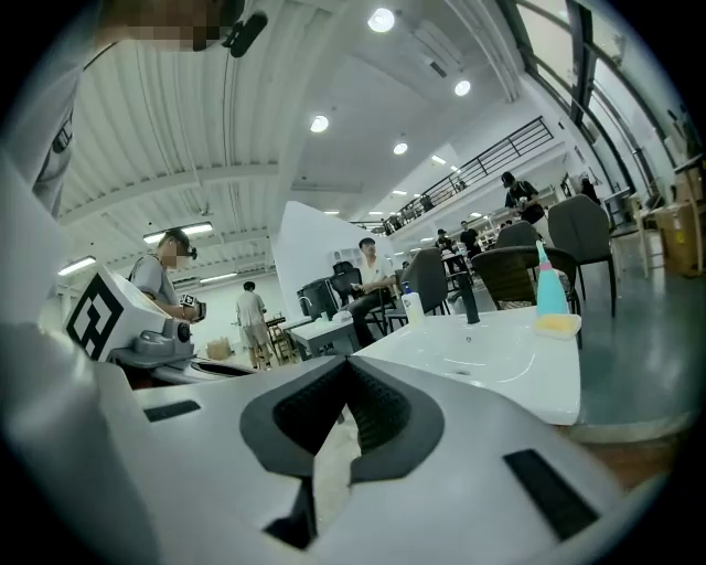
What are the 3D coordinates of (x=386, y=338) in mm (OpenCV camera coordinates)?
(150, 246, 658)

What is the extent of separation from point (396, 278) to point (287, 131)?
1.98m

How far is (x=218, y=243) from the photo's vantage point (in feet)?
10.10

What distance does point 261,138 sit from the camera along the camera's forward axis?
1.44 meters

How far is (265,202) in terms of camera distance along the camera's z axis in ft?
8.79

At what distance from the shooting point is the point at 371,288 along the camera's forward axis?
179.7cm

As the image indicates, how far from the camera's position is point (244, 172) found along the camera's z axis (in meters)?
1.69

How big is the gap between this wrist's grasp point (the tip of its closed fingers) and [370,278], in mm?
1828

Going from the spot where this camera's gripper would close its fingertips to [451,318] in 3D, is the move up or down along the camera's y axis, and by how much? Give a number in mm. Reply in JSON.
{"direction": "down", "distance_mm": 106}

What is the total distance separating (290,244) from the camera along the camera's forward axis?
3.60 metres

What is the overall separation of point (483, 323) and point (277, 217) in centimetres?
330.4

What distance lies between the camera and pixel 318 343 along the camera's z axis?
1159 millimetres

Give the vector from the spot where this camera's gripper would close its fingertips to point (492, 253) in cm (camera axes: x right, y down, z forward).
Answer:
(60.7, -16.0, 47.0)

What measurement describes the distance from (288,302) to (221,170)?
8.252 ft

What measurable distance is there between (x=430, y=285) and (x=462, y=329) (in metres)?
0.61

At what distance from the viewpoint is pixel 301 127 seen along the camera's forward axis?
4.203 ft

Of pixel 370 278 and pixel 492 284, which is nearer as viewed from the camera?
pixel 492 284

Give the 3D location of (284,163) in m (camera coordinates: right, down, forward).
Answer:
(-0.793, -1.376, 1.699)

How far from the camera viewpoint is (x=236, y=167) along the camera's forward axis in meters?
1.64

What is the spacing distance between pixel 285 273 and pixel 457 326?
3.34m

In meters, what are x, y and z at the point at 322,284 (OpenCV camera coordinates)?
(-0.487, 0.099, 2.917)

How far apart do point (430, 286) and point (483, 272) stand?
403 millimetres
